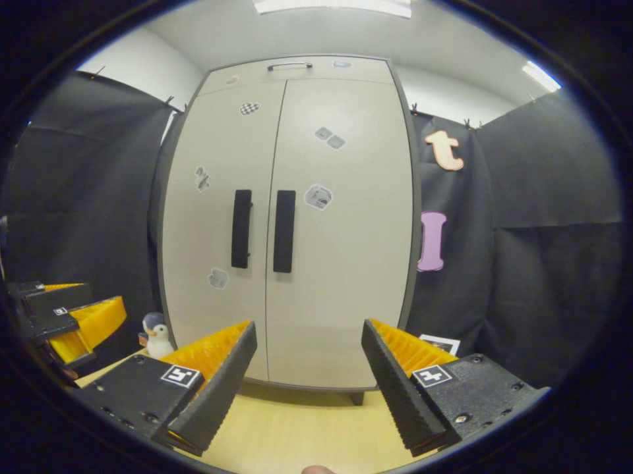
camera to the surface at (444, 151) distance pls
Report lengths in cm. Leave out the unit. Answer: 79
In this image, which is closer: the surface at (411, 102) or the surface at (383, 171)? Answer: surface at (383, 171)
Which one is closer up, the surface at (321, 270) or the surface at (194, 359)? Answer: surface at (194, 359)
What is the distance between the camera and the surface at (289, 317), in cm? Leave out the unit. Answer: 32
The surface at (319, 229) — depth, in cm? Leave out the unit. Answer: 32
